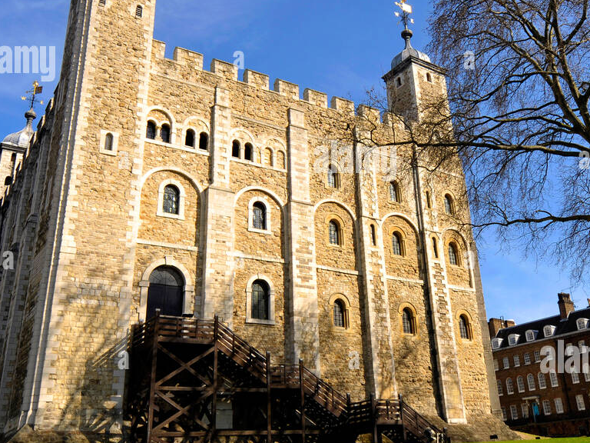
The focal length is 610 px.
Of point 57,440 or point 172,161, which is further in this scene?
point 172,161

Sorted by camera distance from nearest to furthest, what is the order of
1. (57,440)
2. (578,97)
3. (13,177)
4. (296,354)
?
(578,97)
(57,440)
(296,354)
(13,177)

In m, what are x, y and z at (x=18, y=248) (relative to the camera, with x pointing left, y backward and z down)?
(11.23, -26.20, 1.05)

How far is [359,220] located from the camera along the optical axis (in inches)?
1057

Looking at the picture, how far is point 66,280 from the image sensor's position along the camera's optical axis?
63.9ft

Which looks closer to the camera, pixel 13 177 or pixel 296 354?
pixel 296 354

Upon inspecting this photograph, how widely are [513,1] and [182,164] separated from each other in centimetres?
1324

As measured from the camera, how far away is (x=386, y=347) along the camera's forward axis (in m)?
24.9

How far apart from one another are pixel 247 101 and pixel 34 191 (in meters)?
9.03

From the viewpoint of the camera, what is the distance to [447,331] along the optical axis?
26859 mm

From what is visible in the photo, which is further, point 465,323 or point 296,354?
point 465,323

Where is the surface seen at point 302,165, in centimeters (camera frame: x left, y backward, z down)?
(-34, -2597, -239)

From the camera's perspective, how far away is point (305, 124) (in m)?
27.1

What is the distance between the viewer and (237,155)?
81.3ft

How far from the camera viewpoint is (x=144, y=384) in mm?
19260

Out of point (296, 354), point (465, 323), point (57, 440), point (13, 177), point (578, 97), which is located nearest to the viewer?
point (578, 97)

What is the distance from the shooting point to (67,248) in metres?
19.8

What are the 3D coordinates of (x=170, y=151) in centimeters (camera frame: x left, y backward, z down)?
(460, -2310, -261)

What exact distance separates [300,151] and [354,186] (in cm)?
312

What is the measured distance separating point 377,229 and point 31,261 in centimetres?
1379

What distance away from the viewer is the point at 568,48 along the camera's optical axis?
14675mm

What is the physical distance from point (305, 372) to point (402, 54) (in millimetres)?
18505

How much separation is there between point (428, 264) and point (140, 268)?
13166 mm
